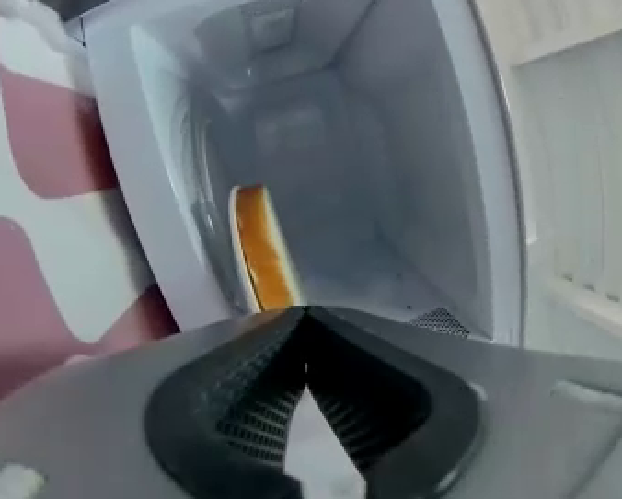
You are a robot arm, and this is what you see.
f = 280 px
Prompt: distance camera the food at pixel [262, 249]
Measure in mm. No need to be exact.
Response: 161 mm

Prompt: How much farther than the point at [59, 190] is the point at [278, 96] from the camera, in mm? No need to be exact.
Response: 238 mm

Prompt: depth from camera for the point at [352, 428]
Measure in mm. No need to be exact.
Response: 99 mm

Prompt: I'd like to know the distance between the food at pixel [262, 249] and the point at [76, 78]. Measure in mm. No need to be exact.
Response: 156 mm

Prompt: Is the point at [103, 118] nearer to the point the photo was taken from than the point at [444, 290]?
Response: yes

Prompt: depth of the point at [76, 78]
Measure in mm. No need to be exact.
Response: 116 mm

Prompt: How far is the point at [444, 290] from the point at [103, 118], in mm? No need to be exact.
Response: 299 mm

